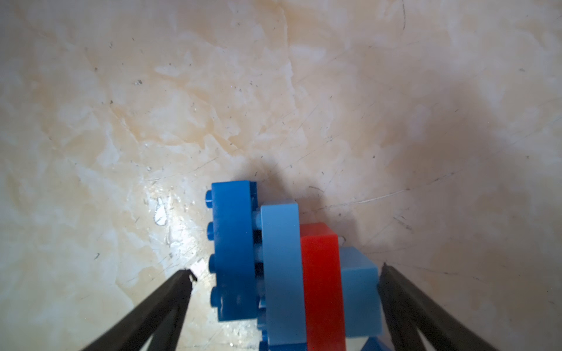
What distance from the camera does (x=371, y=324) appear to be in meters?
0.10

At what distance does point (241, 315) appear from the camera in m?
0.10

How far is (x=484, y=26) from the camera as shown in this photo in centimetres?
14.3

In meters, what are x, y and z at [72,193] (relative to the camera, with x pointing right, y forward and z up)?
(-0.140, 0.130, -0.012)

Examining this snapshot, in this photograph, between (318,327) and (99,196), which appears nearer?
(318,327)

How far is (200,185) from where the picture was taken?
0.434 ft

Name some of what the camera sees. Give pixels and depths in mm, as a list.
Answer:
- light blue block (282, 258): 99 mm

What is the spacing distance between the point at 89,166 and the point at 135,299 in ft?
0.29

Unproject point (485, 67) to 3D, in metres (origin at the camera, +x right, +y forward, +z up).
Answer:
(0.146, 0.141, 0.071)

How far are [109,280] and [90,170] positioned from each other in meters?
0.07

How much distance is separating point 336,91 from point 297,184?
2.63 inches

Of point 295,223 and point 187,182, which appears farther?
point 187,182

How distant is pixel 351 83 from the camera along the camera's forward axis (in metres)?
0.14

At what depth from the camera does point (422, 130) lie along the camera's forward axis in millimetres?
137

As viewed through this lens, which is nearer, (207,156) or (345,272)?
(345,272)

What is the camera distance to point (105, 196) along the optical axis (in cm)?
13.0

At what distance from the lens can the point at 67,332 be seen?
0.12 metres

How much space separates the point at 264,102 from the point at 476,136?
0.15m
